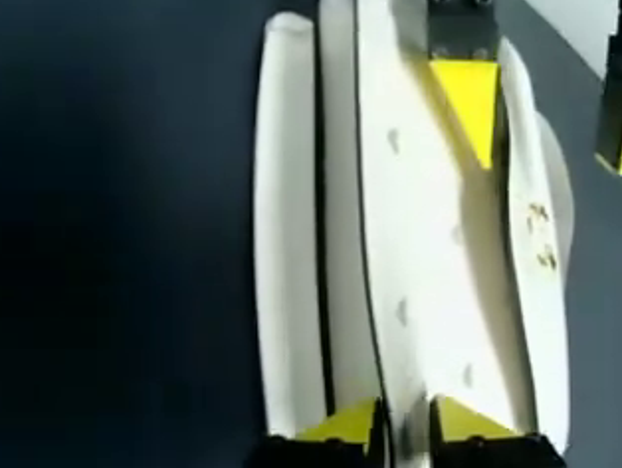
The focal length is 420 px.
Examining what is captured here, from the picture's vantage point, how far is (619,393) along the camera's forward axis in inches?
13.25

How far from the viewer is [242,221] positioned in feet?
0.492

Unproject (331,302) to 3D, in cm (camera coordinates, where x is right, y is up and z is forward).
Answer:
(0.7, -2.4, 14.6)

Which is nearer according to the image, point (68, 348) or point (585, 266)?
point (68, 348)

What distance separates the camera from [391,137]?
4.77 inches

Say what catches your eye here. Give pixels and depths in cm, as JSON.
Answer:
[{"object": "bag", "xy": [432, 240], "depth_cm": 12.6}]

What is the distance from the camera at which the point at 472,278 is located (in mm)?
136

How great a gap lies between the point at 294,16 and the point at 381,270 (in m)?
0.124

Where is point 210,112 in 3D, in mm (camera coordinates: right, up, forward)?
(-38, 44, 149)

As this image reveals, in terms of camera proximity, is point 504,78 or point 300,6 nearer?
point 504,78

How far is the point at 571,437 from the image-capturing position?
0.260 meters

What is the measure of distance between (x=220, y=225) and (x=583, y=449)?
343mm

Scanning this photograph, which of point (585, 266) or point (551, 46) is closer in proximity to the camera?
point (585, 266)

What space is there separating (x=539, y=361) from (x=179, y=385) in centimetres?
13.4

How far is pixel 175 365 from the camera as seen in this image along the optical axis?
0.127 m

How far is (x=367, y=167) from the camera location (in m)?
0.113

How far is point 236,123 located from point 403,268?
0.084 meters

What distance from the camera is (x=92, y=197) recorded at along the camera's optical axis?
4.78 inches
